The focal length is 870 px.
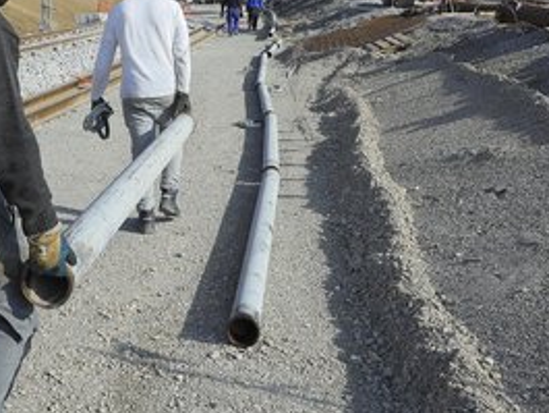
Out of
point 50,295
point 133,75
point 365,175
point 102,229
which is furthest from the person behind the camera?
point 365,175

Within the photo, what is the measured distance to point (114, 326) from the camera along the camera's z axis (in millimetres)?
4829

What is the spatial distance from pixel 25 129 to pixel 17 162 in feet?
0.38

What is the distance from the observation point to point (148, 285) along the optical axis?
5.49 meters

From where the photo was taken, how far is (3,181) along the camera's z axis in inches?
109

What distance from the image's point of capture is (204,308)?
16.9 ft

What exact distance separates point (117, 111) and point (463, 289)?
816 cm

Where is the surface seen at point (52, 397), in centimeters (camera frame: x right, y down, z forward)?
(-102, 87, 401)

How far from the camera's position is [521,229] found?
6306 mm

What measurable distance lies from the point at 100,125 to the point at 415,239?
2390 mm

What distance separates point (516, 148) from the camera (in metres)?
8.39

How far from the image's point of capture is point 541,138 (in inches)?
335

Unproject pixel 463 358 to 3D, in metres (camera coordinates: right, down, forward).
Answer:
(0.85, 0.68, 4.27)

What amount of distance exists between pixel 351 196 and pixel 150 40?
250cm

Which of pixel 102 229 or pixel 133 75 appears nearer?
pixel 102 229

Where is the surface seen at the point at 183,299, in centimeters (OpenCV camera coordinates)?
(-55, 56, 529)

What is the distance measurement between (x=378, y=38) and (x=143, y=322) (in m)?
17.0

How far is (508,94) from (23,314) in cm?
867

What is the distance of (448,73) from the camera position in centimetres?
1371

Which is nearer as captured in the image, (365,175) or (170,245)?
(170,245)

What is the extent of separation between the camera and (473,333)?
474 cm

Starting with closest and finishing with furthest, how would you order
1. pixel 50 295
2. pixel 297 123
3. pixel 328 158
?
pixel 50 295 < pixel 328 158 < pixel 297 123

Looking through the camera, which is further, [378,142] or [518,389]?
[378,142]
